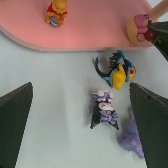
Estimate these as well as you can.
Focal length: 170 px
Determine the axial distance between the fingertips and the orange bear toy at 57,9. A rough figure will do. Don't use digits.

Fourteen centimetres

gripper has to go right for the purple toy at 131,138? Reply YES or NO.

YES

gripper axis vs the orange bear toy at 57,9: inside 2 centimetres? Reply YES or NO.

NO

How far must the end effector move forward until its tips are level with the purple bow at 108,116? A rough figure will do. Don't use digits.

Two centimetres

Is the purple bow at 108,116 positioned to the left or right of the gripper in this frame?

Right

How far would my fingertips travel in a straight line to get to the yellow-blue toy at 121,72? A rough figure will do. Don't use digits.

Seventeen centimetres

